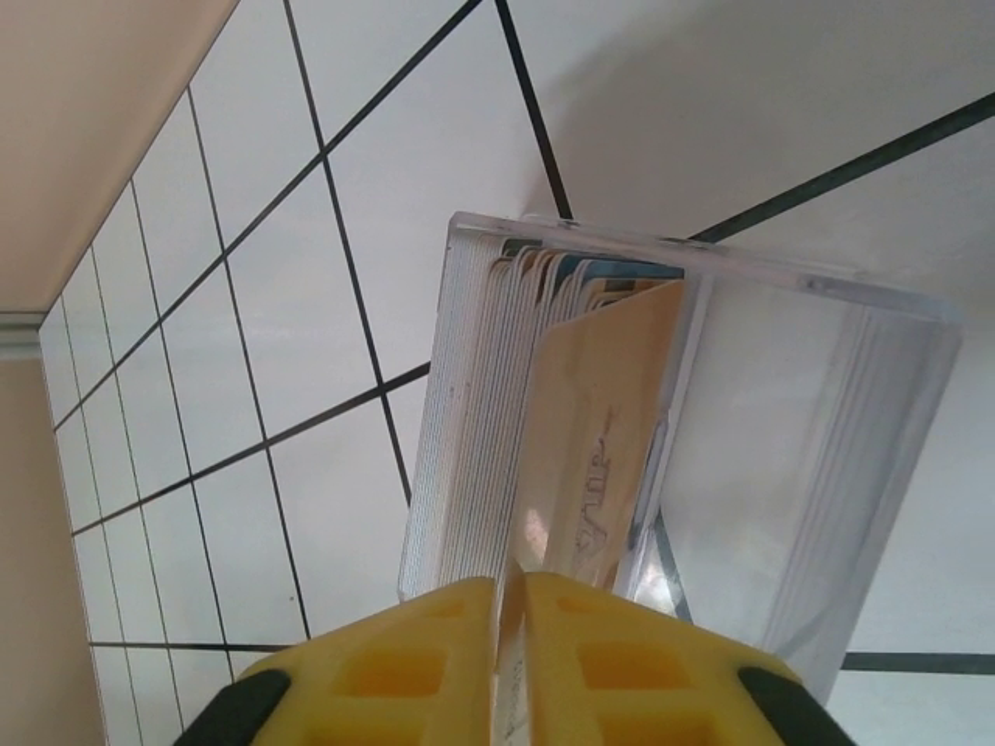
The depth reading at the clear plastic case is five inches.
